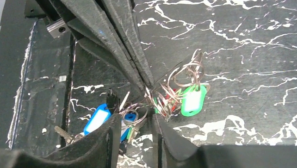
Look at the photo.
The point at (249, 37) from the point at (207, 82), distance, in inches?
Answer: Just about 3.6 in.
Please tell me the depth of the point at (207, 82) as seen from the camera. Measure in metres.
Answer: Roughly 0.259 m.
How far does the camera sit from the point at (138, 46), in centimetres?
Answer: Depth: 13.1 cm.
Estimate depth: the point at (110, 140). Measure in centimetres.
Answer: 11.5 cm from the camera.
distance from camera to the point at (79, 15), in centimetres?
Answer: Roughly 11.8 cm.
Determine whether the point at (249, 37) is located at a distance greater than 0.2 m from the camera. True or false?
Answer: true
